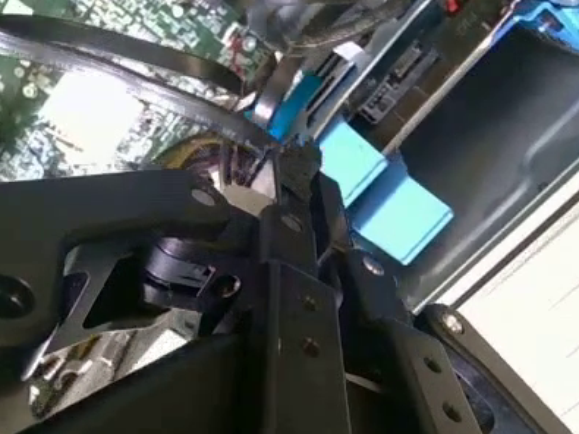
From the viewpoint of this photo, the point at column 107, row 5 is 30.3 cm away.
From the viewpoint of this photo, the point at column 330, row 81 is 24.1 cm away.
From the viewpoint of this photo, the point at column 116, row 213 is 9.1 cm away.
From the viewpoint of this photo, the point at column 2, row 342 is 6.3 cm away.
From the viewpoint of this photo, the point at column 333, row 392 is 7.7 cm away.
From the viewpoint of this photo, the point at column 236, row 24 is 30.5 cm away.
